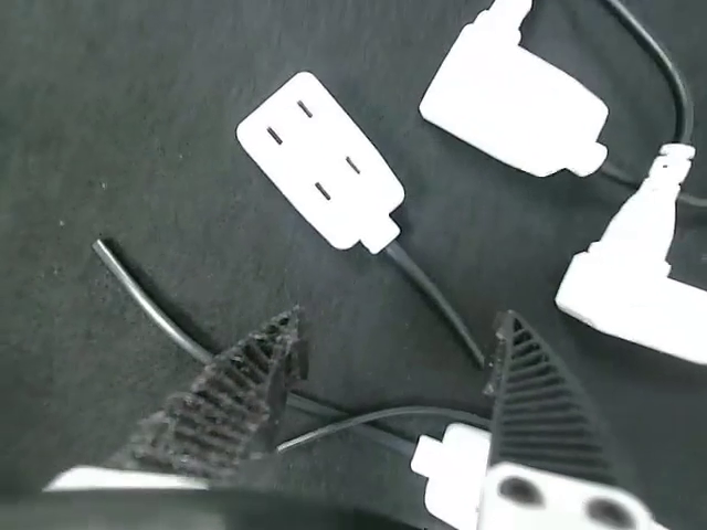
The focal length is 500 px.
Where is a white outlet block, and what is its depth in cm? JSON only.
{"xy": [322, 160], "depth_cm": 14.8}
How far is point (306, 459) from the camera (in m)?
0.165
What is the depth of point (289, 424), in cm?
16.4
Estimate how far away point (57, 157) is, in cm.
15.2
